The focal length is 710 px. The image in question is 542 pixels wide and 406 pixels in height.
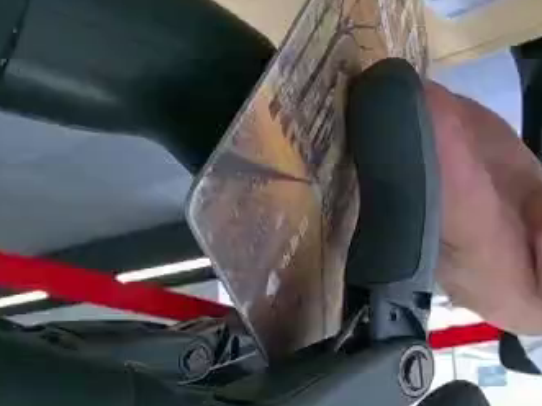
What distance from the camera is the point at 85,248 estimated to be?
170.65 inches

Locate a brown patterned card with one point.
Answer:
(307,161)

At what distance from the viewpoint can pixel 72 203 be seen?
359.7 cm

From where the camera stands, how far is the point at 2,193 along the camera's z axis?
134.45 inches

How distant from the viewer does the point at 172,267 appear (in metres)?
3.956
